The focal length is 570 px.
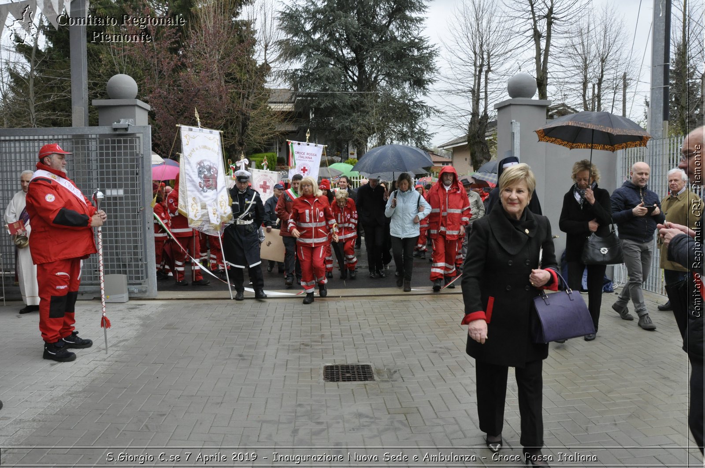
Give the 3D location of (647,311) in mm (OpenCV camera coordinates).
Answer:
(3616, 957, 6980)

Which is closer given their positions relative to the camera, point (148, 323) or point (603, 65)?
point (148, 323)

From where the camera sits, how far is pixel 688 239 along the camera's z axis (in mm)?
3133

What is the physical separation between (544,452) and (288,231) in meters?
7.14

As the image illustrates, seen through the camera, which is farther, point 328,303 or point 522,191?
point 328,303

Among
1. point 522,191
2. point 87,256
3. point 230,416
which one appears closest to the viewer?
point 522,191

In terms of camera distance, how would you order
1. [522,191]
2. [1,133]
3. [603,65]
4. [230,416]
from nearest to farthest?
[522,191]
[230,416]
[1,133]
[603,65]

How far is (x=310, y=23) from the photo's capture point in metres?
33.3

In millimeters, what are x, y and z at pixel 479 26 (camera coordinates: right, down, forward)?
(6349, -10423, 28500)

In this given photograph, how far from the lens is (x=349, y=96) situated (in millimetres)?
33781

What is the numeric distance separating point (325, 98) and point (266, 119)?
5621 mm

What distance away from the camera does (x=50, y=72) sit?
24.5 m

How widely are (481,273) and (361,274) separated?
826 cm

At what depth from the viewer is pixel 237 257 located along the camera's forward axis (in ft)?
29.0

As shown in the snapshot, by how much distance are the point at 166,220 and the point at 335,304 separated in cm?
427

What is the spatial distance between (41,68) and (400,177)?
62.2 ft

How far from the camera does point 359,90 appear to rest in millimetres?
34969

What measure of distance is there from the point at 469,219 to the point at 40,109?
65.4ft

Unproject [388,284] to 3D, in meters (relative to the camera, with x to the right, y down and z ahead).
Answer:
(0.67, 0.93, 10.56)

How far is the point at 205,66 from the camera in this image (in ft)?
83.7

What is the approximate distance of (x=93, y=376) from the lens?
213 inches

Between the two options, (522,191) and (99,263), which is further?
(99,263)

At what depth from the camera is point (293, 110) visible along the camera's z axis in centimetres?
3478
